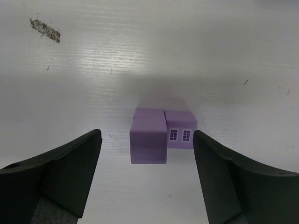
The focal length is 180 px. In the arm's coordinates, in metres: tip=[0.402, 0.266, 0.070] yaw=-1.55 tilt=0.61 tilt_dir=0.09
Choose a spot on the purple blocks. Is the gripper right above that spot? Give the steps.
Purple blocks: at (180, 133)
Going straight down, the gripper lands at: (146, 134)
Offset right in the picture ≈ 0.031 m
Offset up in the picture ≈ -0.008 m
Picture right, in the arm's axes = (cos(yaw), sin(yaw)) = (cos(-1.55), sin(-1.55)) = (0.021, -1.000)
Picture up, in the arm's axes = (-sin(yaw), cos(yaw)) = (1.000, 0.021)
Move = offset right · picture right + offset up · picture up = 0.031 · (0.021, -1.000) + (-0.008) · (1.000, 0.021) = (-0.007, -0.031) m
New position = tip + move = (0.402, 0.266) + (-0.007, -0.031) = (0.395, 0.235) m
Distance to move = √((-0.007)² + (-0.031)²) = 0.032 m
Lined up (within 0.02 m)? 0.032 ≥ 0.02, so no
